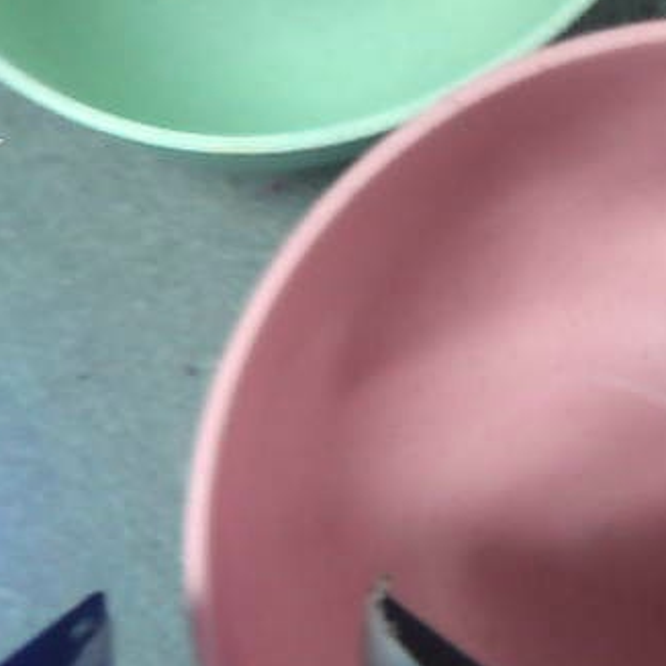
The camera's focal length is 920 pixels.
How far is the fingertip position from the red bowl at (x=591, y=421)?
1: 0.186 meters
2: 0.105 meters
2
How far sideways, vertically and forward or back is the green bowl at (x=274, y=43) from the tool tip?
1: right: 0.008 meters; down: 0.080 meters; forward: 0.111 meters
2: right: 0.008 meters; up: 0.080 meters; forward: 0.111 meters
2
